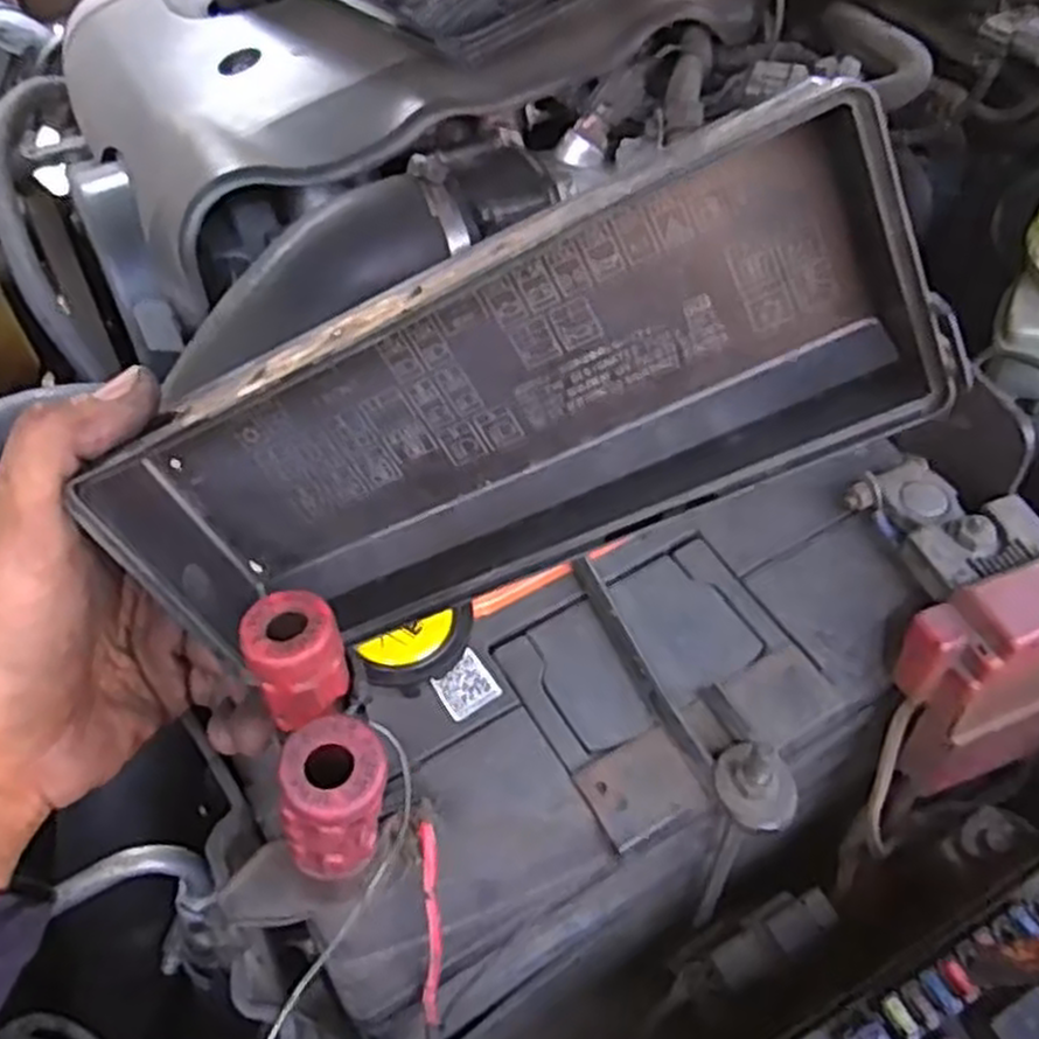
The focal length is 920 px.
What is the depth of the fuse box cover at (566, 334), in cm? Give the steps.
Edges: (121, 567), (906, 200)
Physical span ≈ 24.8 cm
Span in the image = sqrt((906 - 121)^2 + (567 - 200)^2) = 867 px
Depth = focal length * physical span / span in the image = 920 * 24.8 / 867 = 26.3 cm
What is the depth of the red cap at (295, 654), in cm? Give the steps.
Edges: (267, 595), (326, 715)
Physical span ≈ 3.2 cm
Span in the image = sqrt((326 - 267)^2 + (715 - 595)^2) = 134 px
Depth = focal length * physical span / span in the image = 920 * 3.2 / 134 = 22.0 cm
